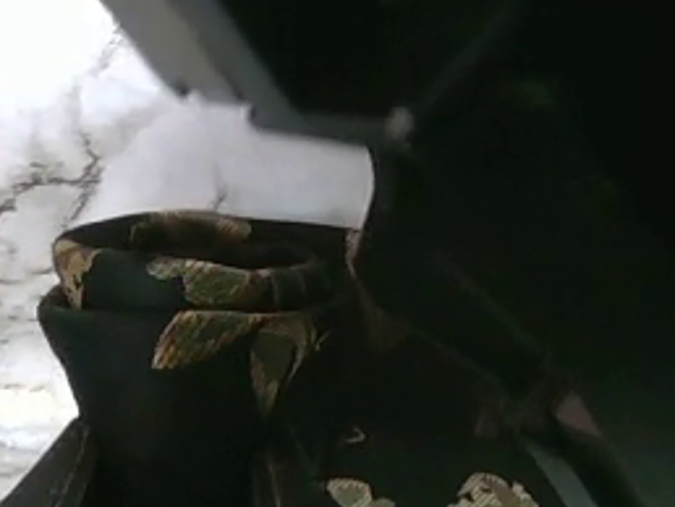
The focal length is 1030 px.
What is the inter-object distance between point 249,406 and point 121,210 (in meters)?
0.076

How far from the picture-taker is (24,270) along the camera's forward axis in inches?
7.51

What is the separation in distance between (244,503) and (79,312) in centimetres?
3.1

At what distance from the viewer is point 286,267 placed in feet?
0.474

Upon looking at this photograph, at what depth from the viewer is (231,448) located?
0.121 m

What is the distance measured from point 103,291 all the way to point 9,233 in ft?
0.246

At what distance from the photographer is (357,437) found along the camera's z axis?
0.529 feet

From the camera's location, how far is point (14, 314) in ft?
0.631

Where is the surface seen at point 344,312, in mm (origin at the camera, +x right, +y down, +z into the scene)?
(1, 9, 155)

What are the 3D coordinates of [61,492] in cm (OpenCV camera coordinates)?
(-3.0, 2.6, 10.9)

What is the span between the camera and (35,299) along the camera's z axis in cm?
19.2

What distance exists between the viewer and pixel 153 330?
4.63 inches

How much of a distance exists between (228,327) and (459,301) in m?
0.036

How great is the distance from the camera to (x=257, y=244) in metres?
0.156

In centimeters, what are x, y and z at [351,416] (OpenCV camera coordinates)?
(0.2, 2.6, 16.0)

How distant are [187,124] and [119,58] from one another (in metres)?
0.017

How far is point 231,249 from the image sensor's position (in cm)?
15.4
